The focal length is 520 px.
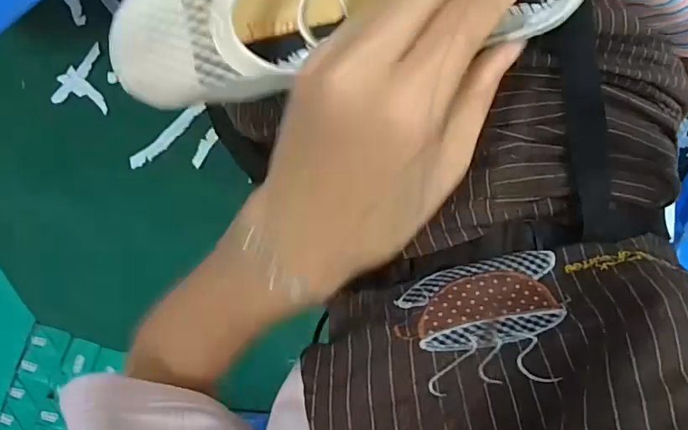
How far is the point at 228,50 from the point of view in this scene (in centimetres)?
21.5

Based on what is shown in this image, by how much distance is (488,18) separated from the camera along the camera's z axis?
165 mm

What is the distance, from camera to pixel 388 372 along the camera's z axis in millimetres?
224

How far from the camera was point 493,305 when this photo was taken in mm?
242

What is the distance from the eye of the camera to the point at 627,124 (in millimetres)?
303

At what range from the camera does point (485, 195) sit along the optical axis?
287mm

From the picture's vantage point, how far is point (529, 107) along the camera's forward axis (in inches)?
11.45

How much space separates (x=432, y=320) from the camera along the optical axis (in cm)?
24.1
